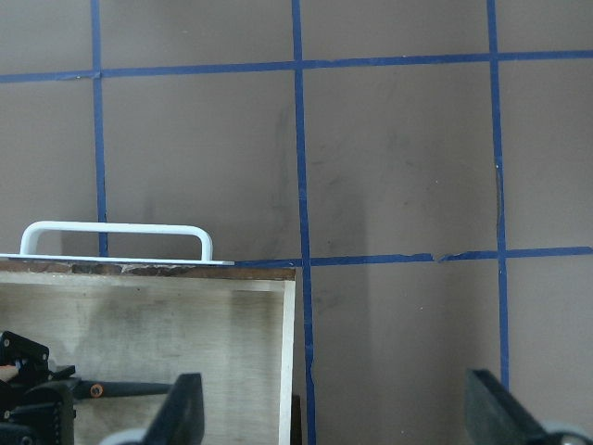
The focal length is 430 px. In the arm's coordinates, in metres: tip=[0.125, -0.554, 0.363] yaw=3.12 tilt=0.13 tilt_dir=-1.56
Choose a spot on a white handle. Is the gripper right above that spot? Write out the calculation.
White handle: pixel (31, 234)
Going straight down, the gripper lands at: (311, 283)
Gap right in the image ≈ -0.248 m
Gap up in the image ≈ 0.061 m
Image right, in the arm's axes = (cos(yaw), sin(yaw)) = (cos(3.12), sin(3.12)) = (-1.000, 0.022)
Image up, in the arm's axes = (-sin(yaw), cos(yaw)) = (-0.022, -1.000)
Move = gap right · image right + gap up · image up = -0.248 · (-1.000, 0.022) + 0.061 · (-0.022, -1.000) = (0.247, -0.066) m
New position = tip + move = (0.125, -0.554) + (0.247, -0.066) = (0.372, -0.620) m
Distance to move = √(0.247² + (-0.066)²) = 0.256 m
Lined up (within 0.02 m)? 0.256 ≥ 0.02, so no
